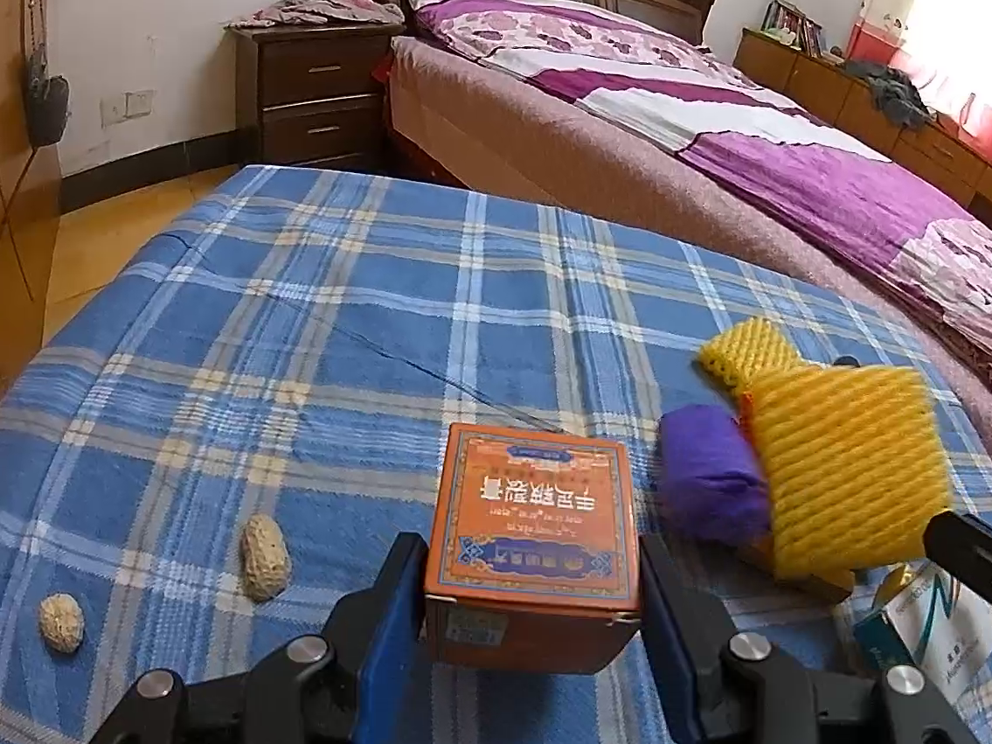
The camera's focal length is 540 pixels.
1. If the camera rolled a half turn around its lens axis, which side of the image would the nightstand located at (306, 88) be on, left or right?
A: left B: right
B
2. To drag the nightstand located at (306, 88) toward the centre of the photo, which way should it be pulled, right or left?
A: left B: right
B
